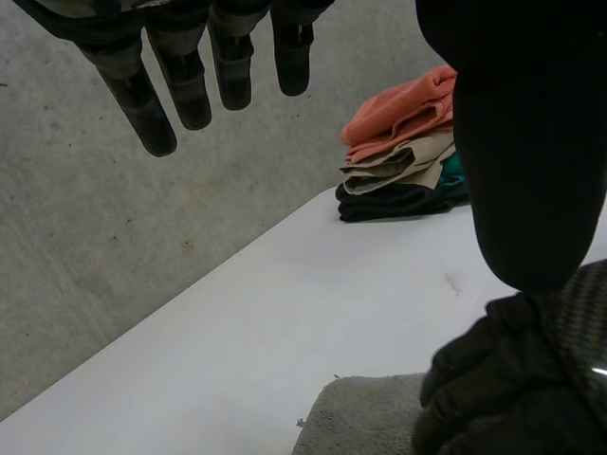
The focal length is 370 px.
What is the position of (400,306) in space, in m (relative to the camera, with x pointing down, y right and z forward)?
(0.083, 0.105, 0.407)

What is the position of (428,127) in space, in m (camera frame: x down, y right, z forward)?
(-0.154, 0.185, 0.554)

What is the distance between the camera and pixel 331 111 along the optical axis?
1.059 m

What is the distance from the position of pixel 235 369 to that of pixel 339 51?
38.49 inches

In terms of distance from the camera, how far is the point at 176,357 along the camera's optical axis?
490 mm

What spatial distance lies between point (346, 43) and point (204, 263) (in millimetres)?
798

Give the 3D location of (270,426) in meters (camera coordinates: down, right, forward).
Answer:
(0.169, -0.029, 0.320)

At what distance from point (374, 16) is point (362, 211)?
890 mm

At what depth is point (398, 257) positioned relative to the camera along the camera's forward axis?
1.663 ft

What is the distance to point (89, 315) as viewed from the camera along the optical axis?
2.009 ft

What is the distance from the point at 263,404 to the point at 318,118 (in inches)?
32.41

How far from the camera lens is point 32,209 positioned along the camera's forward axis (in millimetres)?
563

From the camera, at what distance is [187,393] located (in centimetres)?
40.6

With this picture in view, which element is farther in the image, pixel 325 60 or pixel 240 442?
pixel 325 60

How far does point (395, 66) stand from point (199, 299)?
108.5 cm

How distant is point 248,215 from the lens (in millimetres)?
845

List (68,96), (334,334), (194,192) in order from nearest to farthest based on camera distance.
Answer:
(334,334) < (68,96) < (194,192)

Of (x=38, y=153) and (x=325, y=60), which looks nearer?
(x=38, y=153)

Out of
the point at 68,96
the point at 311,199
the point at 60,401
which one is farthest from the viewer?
the point at 311,199

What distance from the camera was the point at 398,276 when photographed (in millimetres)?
464

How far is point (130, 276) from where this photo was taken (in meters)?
0.661

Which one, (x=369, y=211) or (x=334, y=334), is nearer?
(x=334, y=334)

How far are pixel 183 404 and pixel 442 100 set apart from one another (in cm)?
52.9
